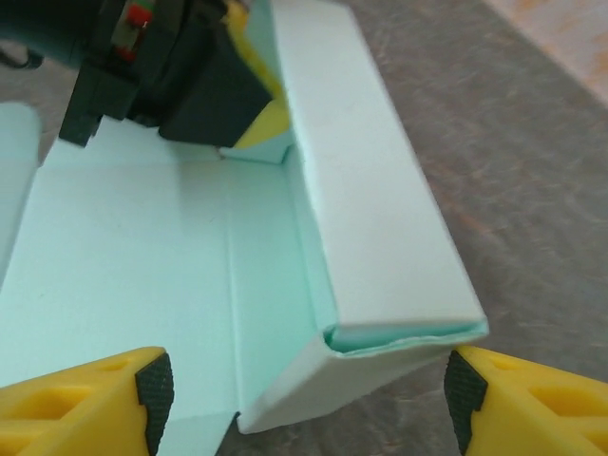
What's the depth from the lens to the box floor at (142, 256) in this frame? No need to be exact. 8 inches
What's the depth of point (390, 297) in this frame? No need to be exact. 3 inches
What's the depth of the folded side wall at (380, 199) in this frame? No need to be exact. 4 inches
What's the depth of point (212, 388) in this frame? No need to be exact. 7 inches
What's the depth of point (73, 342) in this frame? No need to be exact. 7 inches
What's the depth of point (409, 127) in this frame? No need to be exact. 13 inches
